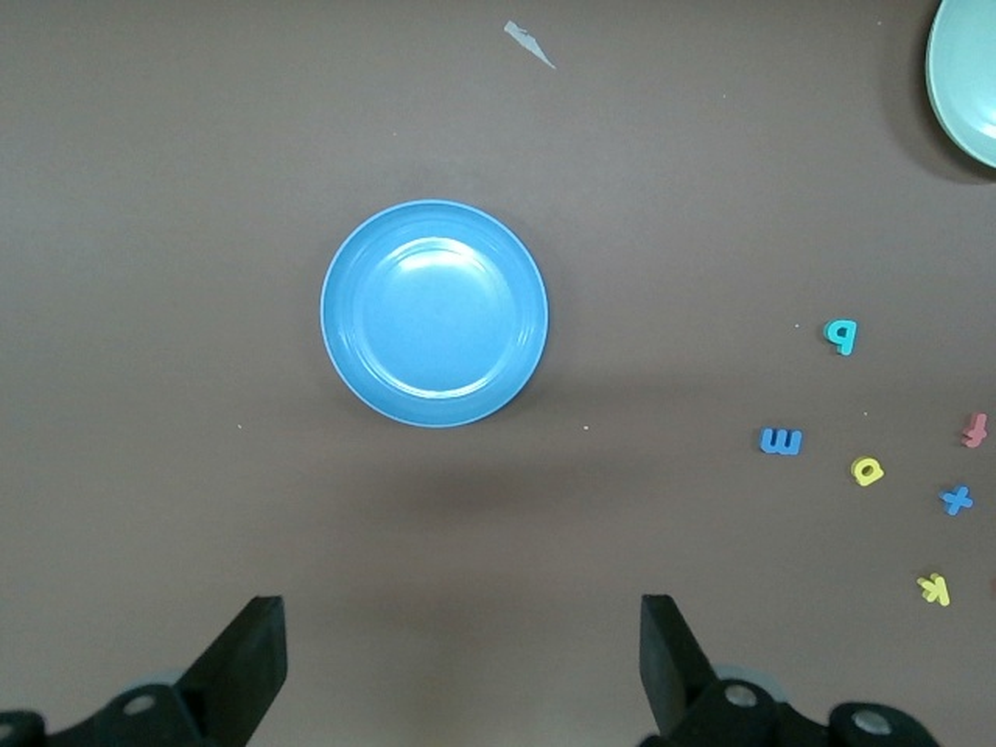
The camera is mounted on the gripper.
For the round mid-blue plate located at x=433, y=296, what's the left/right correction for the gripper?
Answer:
From here, 52 millimetres left.
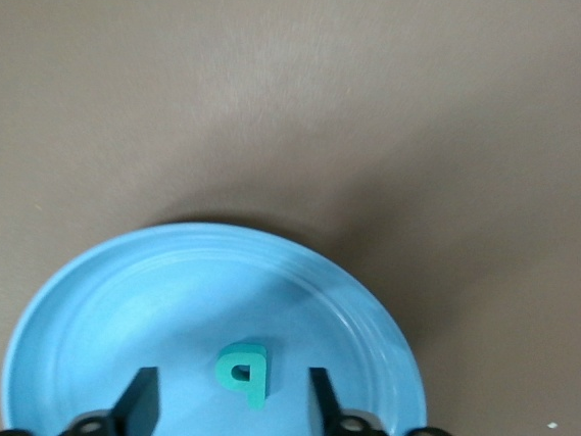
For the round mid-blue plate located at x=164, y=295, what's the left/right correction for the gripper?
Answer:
From here, 35 millimetres left.
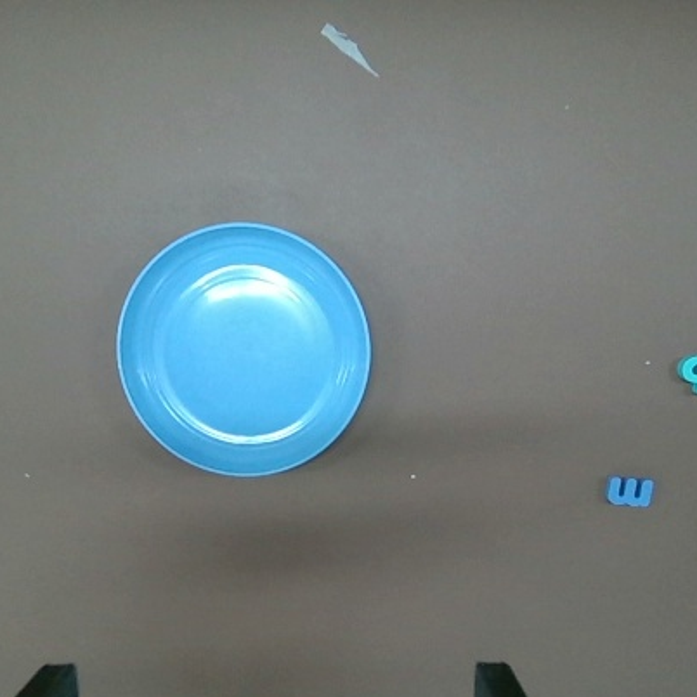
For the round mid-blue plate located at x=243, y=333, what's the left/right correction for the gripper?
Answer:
From here, 52 millimetres left.
